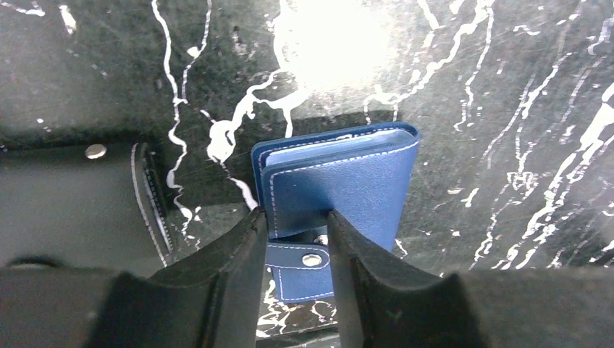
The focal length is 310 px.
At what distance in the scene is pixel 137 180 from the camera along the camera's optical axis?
114 mm

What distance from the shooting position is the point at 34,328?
0.03m

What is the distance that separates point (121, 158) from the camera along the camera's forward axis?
114mm

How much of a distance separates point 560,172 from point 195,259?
0.782 feet

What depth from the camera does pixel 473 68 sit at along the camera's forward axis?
14.1cm

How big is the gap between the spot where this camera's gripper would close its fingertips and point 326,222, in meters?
0.01

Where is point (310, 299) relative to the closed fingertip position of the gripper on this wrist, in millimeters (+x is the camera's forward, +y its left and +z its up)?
(40, -8, -56)

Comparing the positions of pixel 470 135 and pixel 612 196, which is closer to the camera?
pixel 470 135

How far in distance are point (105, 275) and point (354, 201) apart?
0.398ft

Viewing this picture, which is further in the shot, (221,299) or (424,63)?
(424,63)

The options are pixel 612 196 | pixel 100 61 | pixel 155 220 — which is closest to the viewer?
pixel 100 61

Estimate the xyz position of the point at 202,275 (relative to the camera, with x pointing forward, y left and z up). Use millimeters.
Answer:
(72, 23, -23)

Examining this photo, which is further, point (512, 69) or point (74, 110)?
point (512, 69)

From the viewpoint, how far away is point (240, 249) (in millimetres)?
94

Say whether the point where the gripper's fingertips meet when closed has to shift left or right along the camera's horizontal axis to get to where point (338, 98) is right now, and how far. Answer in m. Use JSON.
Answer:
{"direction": "right", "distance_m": 0.018}

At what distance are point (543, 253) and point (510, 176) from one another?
137 mm

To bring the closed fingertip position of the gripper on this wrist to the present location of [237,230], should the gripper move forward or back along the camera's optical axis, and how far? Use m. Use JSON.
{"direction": "back", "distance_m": 0.037}

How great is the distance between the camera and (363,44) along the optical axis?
0.12 meters

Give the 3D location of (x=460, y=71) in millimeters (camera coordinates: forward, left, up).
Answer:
(140, -72, 48)

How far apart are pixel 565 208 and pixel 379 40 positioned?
223 millimetres

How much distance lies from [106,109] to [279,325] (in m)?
0.20

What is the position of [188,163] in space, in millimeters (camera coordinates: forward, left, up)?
(137, 49, 6)

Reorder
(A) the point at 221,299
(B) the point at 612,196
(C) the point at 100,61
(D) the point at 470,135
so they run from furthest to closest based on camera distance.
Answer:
(B) the point at 612,196, (D) the point at 470,135, (C) the point at 100,61, (A) the point at 221,299

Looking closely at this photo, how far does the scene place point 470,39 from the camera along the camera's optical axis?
0.13 m

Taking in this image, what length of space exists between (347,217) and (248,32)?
91 mm

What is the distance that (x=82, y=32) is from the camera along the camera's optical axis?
9.8cm

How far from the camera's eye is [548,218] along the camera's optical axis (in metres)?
0.24
